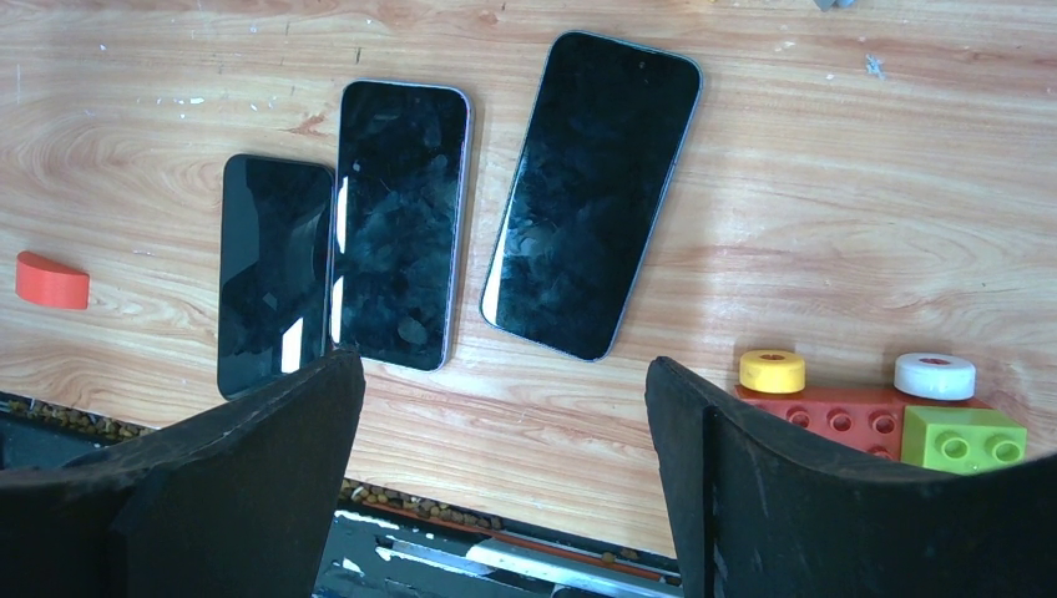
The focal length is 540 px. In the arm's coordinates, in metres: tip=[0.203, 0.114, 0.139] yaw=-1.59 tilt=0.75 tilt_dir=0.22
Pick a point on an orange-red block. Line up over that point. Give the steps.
Orange-red block: pixel (49, 283)
Going straight down, the gripper lands at: (566, 297)
Offset right in the picture ≈ -0.333 m
Offset up in the picture ≈ 0.002 m
Picture right, in the arm's axes = (cos(yaw), sin(yaw)) = (cos(-1.59), sin(-1.59)) = (-0.019, -1.000)
Picture up, in the arm's axes = (-sin(yaw), cos(yaw)) = (1.000, -0.019)
Move = offset right * picture right + offset up * picture up = -0.333 * (-0.019, -1.000) + 0.002 * (1.000, -0.019) = (0.008, 0.333) m
New position = tip + move = (0.203, 0.114) + (0.008, 0.333) = (0.211, 0.447) m
Length of the move = sqrt(0.008^2 + 0.333^2) = 0.333 m
Lined up to begin with (within 0.02 m)? 0.333 >= 0.02, so no
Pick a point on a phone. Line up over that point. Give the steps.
Phone: pixel (618, 94)
Going straight down, the gripper lands at: (566, 297)
Offset right in the picture ≈ 0.024 m
Offset up in the picture ≈ 0.094 m
Picture right, in the arm's axes = (cos(yaw), sin(yaw)) = (cos(-1.59), sin(-1.59)) = (-0.019, -1.000)
Picture up, in the arm's axes = (-sin(yaw), cos(yaw)) = (1.000, -0.019)
Move = offset right * picture right + offset up * picture up = 0.024 * (-0.019, -1.000) + 0.094 * (1.000, -0.019) = (0.094, -0.026) m
New position = tip + move = (0.203, 0.114) + (0.094, -0.026) = (0.297, 0.088) m
Length of the move = sqrt(0.094^2 + (-0.026)^2) = 0.098 m
Lined up to begin with (within 0.02 m)? 0.098 >= 0.02, so no
